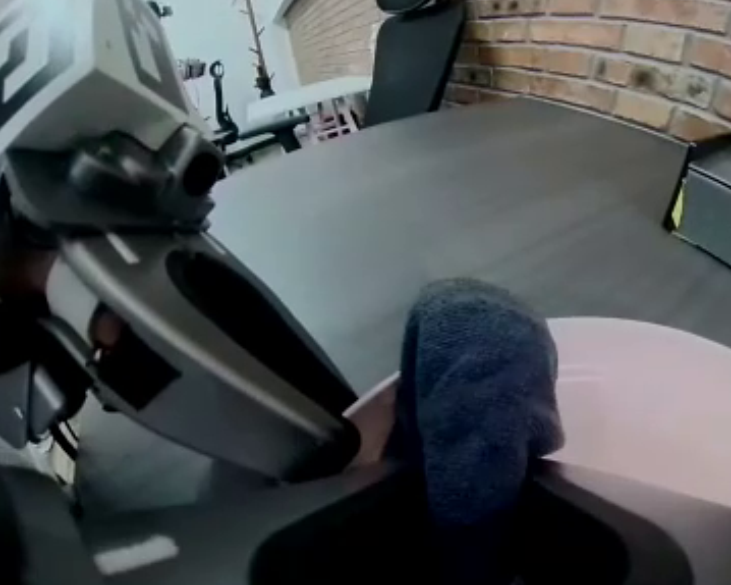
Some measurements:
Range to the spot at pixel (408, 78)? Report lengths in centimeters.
74.4
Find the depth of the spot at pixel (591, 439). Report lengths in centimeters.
9.9
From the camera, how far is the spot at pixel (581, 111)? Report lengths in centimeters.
45.9
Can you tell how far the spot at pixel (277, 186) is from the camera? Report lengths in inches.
17.2
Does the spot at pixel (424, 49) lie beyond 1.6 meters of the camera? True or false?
False
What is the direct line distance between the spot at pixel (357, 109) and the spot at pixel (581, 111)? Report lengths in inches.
37.9
